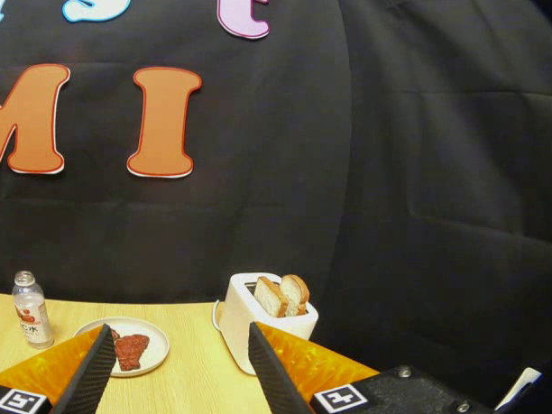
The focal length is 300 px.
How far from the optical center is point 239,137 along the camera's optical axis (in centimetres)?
74.9

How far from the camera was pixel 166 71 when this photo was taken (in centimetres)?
61.7

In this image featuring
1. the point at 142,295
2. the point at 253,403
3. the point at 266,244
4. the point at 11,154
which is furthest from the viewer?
the point at 266,244

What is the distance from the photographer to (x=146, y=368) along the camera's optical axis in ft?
1.35

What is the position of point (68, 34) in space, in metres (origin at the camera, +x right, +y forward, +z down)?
(-0.468, 0.461, -0.505)

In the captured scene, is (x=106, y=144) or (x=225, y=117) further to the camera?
(x=225, y=117)

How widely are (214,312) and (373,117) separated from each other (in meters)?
0.79

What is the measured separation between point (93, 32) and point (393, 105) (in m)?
0.87

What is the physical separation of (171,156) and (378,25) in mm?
874

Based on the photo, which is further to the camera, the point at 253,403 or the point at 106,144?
the point at 106,144

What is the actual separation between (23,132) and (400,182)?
1005mm

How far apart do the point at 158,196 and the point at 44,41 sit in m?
0.56

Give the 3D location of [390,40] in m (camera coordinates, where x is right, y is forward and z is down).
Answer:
(0.439, 0.759, -0.590)

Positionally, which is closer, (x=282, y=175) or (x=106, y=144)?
(x=106, y=144)

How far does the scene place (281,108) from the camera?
79.5 cm

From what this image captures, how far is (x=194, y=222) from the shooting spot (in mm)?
740

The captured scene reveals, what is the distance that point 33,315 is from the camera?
356mm

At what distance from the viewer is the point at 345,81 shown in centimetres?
90.0

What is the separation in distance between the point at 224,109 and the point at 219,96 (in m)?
0.04

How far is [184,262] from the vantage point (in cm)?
75.3

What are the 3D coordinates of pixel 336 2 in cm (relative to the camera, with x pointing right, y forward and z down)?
(33.5, 85.7, -87.4)

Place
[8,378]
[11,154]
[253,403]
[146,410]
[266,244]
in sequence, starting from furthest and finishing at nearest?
[266,244], [11,154], [253,403], [146,410], [8,378]

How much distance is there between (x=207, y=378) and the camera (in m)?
0.45
